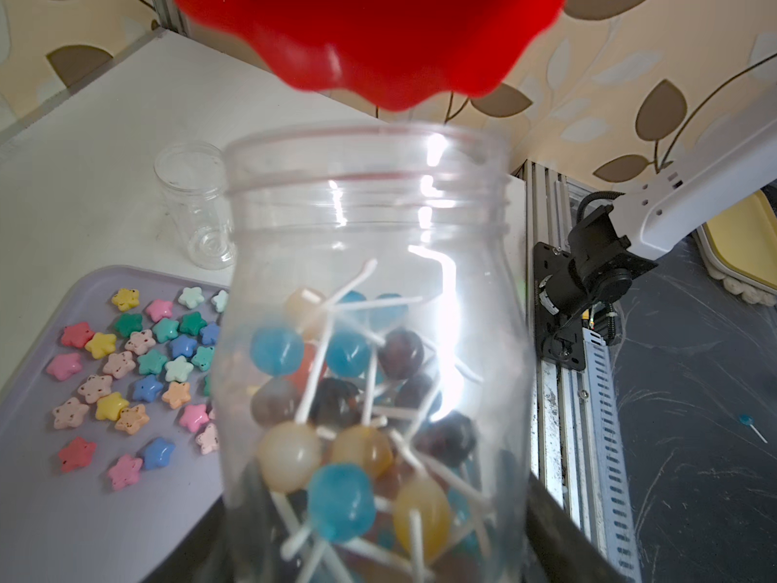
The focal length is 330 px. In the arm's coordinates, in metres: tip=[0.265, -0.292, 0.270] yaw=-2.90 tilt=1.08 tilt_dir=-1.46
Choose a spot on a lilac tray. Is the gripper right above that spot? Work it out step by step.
Lilac tray: pixel (22, 521)
Going straight down, the gripper lands at: (326, 509)
Error right in the image ≈ -0.226 m
Error up in the image ≈ -0.007 m
Image right, in the arm's axes = (cos(yaw), sin(yaw)) = (cos(-2.90), sin(-2.90)) = (-0.971, -0.239)
Image up, in the arm's axes = (-sin(yaw), cos(yaw)) = (0.239, -0.971)
Move = error right × image right + error up × image up = -0.226 × (-0.971, -0.239) + (-0.007) × (0.239, -0.971) = (0.218, 0.061) m
Target = tip + move = (0.265, -0.292) + (0.218, 0.061) = (0.483, -0.231) m
Distance to move = √(0.218² + 0.061²) = 0.226 m
Lined up (within 0.02 m)? 0.226 ≥ 0.02, so no
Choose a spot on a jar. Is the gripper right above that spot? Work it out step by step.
Jar: pixel (187, 166)
Going straight down, the gripper lands at: (326, 509)
Error right in the image ≈ -0.165 m
Error up in the image ≈ 0.252 m
Image right, in the arm's axes = (cos(yaw), sin(yaw)) = (cos(-2.90), sin(-2.90)) = (-0.971, -0.239)
Image up, in the arm's axes = (-sin(yaw), cos(yaw)) = (0.239, -0.971)
Move = error right × image right + error up × image up = -0.165 × (-0.971, -0.239) + 0.252 × (0.239, -0.971) = (0.220, -0.205) m
Target = tip + move = (0.265, -0.292) + (0.220, -0.205) = (0.485, -0.497) m
Distance to move = √(0.220² + (-0.205)²) = 0.301 m
Lined up (within 0.02 m)? 0.301 ≥ 0.02, so no
